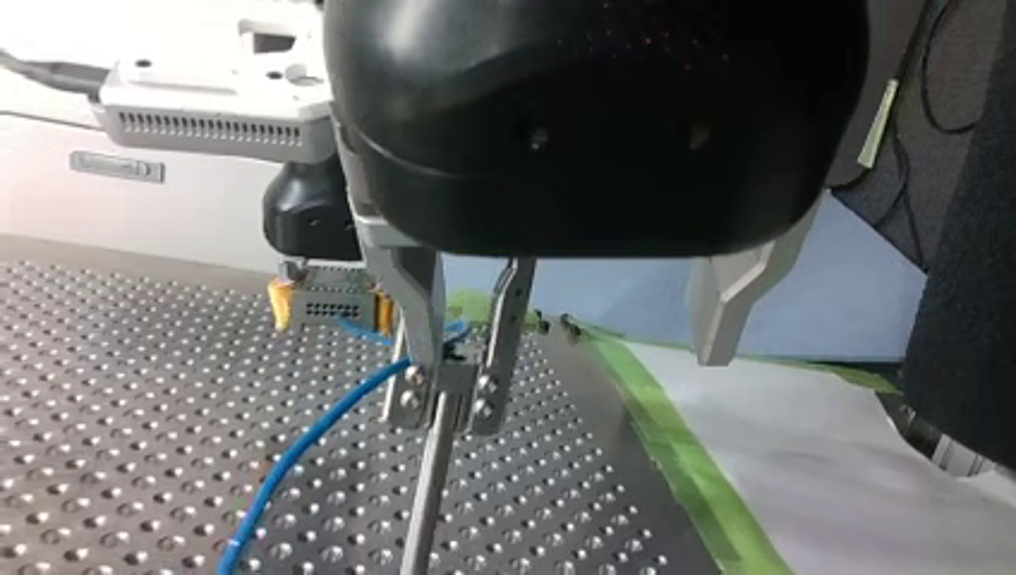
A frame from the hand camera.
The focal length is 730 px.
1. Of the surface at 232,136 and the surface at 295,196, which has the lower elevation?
surface at 295,196
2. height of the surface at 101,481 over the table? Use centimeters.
0.0
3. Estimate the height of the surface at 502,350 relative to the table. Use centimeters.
12.8
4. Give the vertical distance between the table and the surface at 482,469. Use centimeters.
0.0
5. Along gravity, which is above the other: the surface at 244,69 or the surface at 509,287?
surface at 244,69
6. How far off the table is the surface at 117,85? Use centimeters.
16.4
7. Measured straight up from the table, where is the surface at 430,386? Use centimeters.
11.6
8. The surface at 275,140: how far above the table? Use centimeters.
15.6
